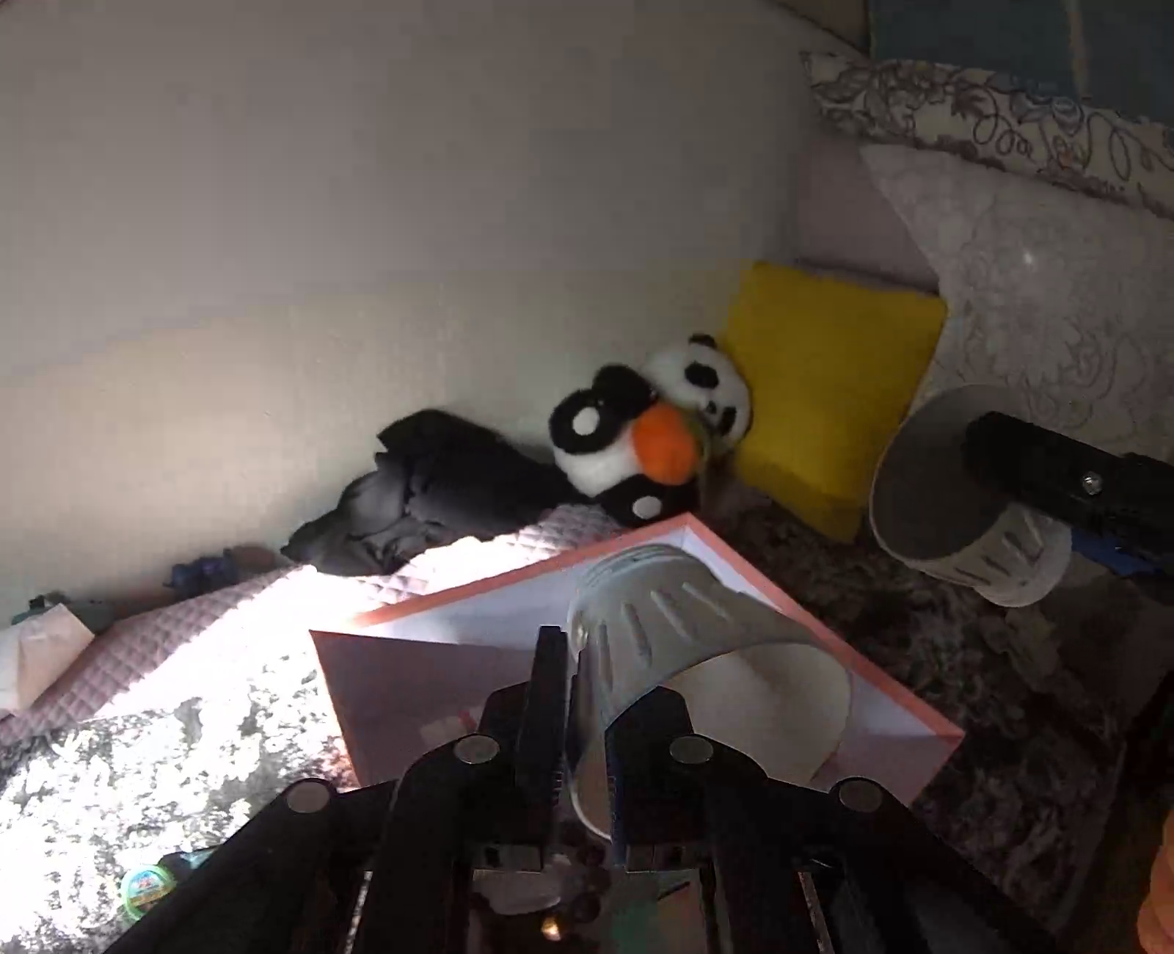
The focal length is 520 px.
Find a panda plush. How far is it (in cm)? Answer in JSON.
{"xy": [633, 439], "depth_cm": 63.3}
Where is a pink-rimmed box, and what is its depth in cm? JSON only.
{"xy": [413, 664], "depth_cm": 38.0}
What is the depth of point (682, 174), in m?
0.677
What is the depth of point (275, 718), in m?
0.377
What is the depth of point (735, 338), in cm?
79.8
